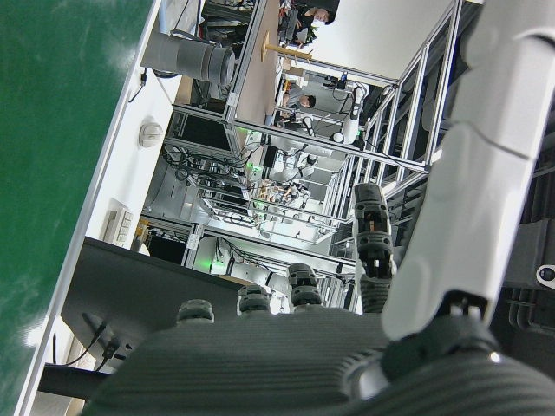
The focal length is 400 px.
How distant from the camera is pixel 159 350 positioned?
81mm

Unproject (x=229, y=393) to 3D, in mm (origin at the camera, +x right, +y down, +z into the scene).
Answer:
(-9, 32, 70)

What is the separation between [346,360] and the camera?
7.7 centimetres

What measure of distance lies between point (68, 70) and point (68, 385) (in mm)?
560

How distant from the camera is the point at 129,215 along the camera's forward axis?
3.419 feet

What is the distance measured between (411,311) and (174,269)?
16.41 inches

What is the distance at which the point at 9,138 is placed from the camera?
172 millimetres

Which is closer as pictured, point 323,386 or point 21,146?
point 323,386

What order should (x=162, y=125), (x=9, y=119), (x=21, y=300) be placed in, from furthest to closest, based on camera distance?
1. (x=162, y=125)
2. (x=21, y=300)
3. (x=9, y=119)

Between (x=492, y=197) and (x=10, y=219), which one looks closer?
(x=492, y=197)

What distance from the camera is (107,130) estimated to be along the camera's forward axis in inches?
10.12

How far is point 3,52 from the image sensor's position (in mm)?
156

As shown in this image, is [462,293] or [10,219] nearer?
[462,293]

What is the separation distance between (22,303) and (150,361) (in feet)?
0.572

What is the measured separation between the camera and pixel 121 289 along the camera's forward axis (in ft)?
1.655

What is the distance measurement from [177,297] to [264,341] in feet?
1.403

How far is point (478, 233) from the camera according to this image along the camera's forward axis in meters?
0.067

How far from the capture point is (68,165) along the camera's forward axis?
22.3 centimetres

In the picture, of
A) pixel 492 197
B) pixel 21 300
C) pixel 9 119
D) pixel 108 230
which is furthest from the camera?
pixel 108 230

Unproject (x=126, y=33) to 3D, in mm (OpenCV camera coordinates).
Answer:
(-95, -111, 250)

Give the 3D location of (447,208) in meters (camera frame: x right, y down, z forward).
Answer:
(0.029, 0.000, 0.070)

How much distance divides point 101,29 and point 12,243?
0.406ft

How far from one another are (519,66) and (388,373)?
0.189 feet
